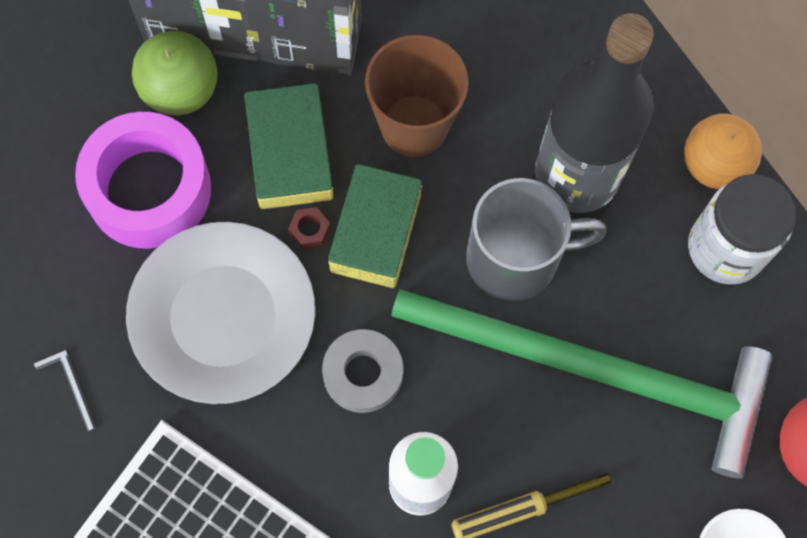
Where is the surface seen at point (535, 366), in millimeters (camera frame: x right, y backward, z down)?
(116, -1122, 85)

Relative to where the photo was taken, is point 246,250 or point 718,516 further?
point 246,250

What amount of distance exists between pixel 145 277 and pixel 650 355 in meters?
0.45

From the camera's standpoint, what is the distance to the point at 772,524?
1.07m

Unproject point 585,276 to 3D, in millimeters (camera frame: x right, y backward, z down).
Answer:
(163, -1147, 7)

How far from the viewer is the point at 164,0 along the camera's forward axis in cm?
111.9

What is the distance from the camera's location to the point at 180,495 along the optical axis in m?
1.07

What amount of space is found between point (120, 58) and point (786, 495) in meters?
0.72

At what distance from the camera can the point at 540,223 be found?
114.8 centimetres

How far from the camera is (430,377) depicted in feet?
3.67

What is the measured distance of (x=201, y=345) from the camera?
1.12 meters

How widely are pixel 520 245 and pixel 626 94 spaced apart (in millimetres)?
240

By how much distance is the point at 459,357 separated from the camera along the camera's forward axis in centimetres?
112.4

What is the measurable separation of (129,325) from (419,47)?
350 millimetres

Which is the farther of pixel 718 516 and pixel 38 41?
pixel 38 41

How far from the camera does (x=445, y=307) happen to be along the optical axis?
3.651 ft

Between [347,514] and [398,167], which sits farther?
[398,167]
